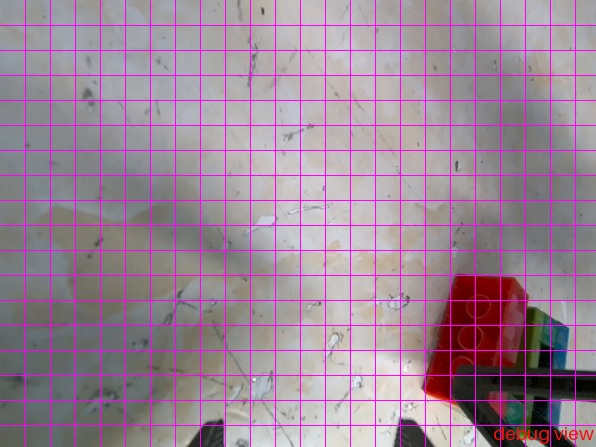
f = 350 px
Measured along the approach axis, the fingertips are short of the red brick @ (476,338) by 7.2 cm.
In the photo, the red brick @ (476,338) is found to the right of the gripper.
